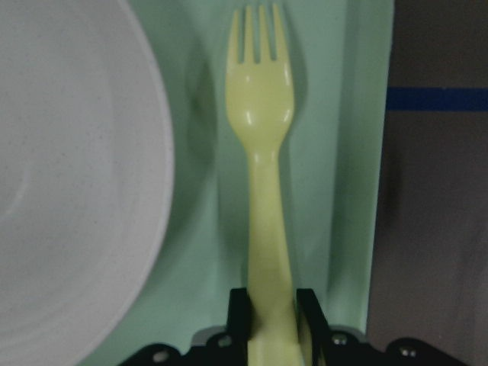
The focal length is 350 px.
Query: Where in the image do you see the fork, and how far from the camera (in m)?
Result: (259, 122), 0.14 metres
